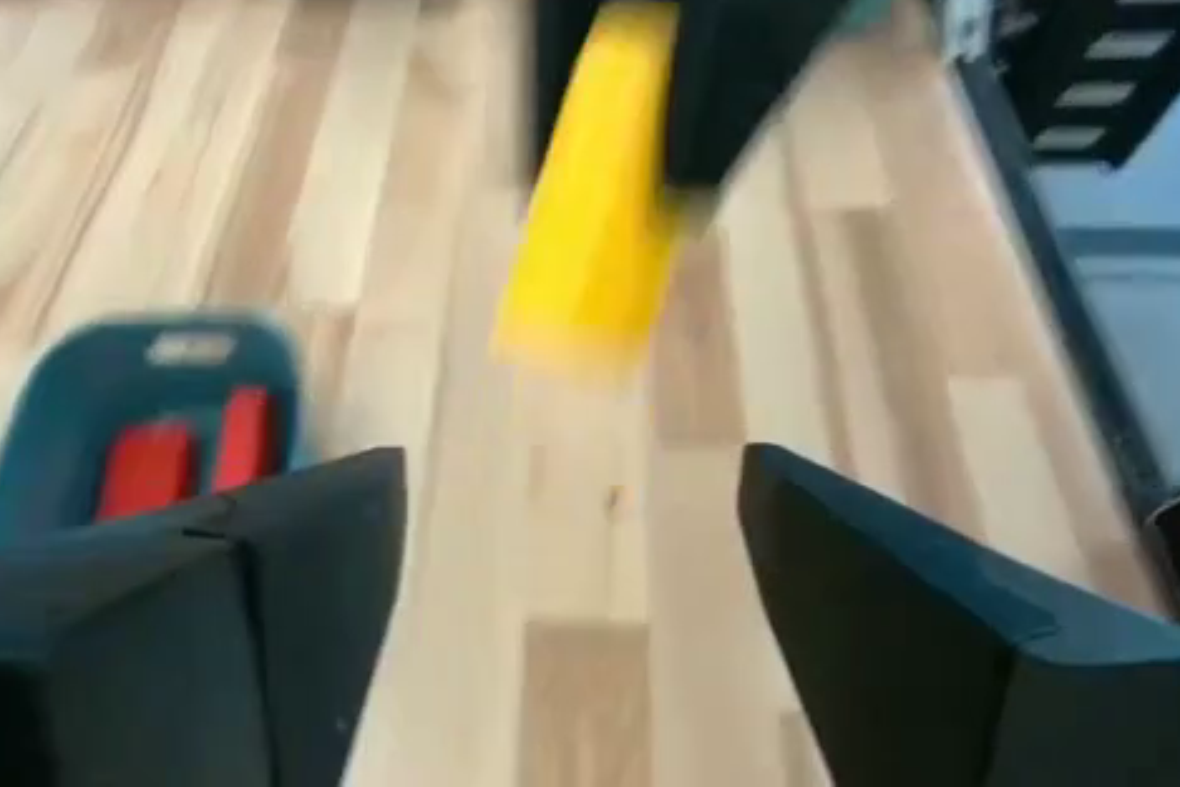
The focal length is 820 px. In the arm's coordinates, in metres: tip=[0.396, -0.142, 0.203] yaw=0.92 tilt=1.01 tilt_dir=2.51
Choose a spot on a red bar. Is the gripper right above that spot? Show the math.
Red bar: pixel (149, 458)
Where the gripper would land: (548, 777)
Error right in the picture: about -0.161 m
Error up in the picture: about 0.115 m
Picture right, in the arm's axes = (cos(yaw), sin(yaw)) = (cos(0.92), sin(0.92)) = (0.606, 0.796)
Picture up, in the arm's axes = (-sin(yaw), cos(yaw)) = (-0.796, 0.606)
Move = error right * picture right + error up * picture up = -0.161 * (0.606, 0.796) + 0.115 * (-0.796, 0.606) = (-0.189, -0.058) m
Goal = tip + move = (0.396, -0.142) + (-0.189, -0.058) = (0.207, -0.200) m
Length of the move = sqrt((-0.189)^2 + (-0.058)^2) = 0.198 m
Lined up (within 0.02 m)? 0.198 >= 0.02, so no
